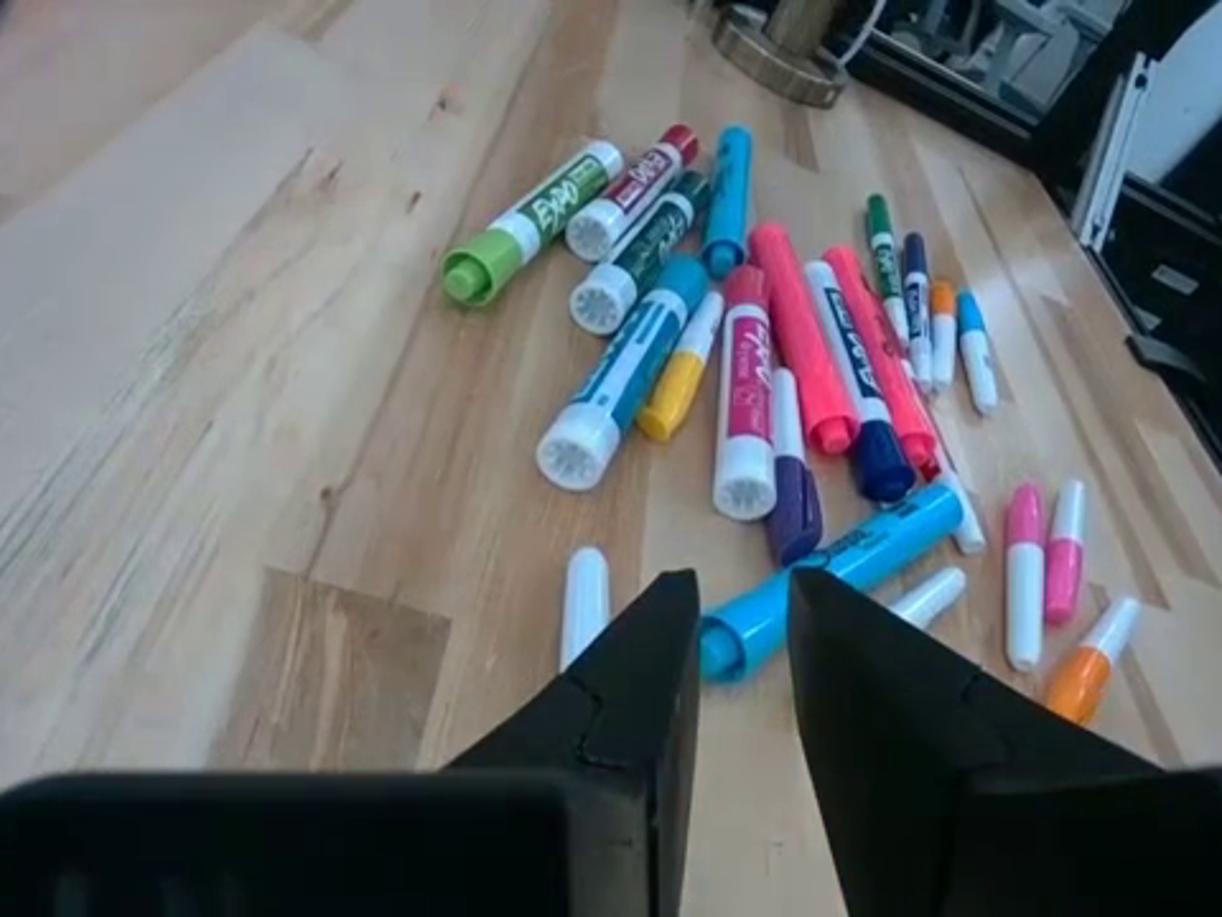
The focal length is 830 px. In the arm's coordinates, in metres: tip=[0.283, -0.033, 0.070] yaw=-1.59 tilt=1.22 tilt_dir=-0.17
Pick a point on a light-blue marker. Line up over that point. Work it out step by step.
Light-blue marker: pixel (882, 546)
Going straight down, the gripper lands at: (568, 855)
Error right in the picture ≈ 0.080 m
Error up in the picture ≈ 0.095 m
Picture right, in the arm's axes = (cos(yaw), sin(yaw)) = (cos(-1.59), sin(-1.59)) = (-0.019, -1.000)
Picture up, in the arm's axes = (-sin(yaw), cos(yaw)) = (1.000, -0.019)
Move = error right · picture right + error up · picture up = 0.080 · (-0.019, -1.000) + 0.095 · (1.000, -0.019) = (0.093, -0.082) m
Goal = tip + move = (0.283, -0.033) + (0.093, -0.082) = (0.376, -0.115) m
Length of the move = √(0.093² + (-0.082)²) = 0.124 m
Lined up to begin with (within 0.02 m)? 0.124 ≥ 0.02, so no
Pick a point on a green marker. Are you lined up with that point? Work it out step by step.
Green marker: pixel (479, 266)
Going straight down, the gripper lands at: (568, 855)
Error right in the picture ≈ -0.052 m
Error up in the picture ≈ 0.158 m
Picture right, in the arm's axes = (cos(yaw), sin(yaw)) = (cos(-1.59), sin(-1.59)) = (-0.019, -1.000)
Picture up, in the arm's axes = (-sin(yaw), cos(yaw)) = (1.000, -0.019)
Move = error right · picture right + error up · picture up = -0.052 · (-0.019, -1.000) + 0.158 · (1.000, -0.019) = (0.159, 0.049) m
Goal = tip + move = (0.283, -0.033) + (0.159, 0.049) = (0.442, 0.016) m
Length of the move = √(0.159² + 0.049²) = 0.166 m
Lined up (within 0.02 m)? 0.166 ≥ 0.02, so no
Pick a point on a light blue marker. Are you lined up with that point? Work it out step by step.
Light blue marker: pixel (576, 449)
Going straight down, the gripper lands at: (568, 855)
Error right in the picture ≈ -0.014 m
Error up in the picture ≈ 0.095 m
Picture right, in the arm's axes = (cos(yaw), sin(yaw)) = (cos(-1.59), sin(-1.59)) = (-0.019, -1.000)
Picture up, in the arm's axes = (-sin(yaw), cos(yaw)) = (1.000, -0.019)
Move = error right · picture right + error up · picture up = -0.014 · (-0.019, -1.000) + 0.095 · (1.000, -0.019) = (0.095, 0.012) m
Goal = tip + move = (0.283, -0.033) + (0.095, 0.012) = (0.378, -0.021) m
Length of the move = √(0.095² + 0.012²) = 0.096 m
Lined up (within 0.02 m)? 0.096 ≥ 0.02, so no
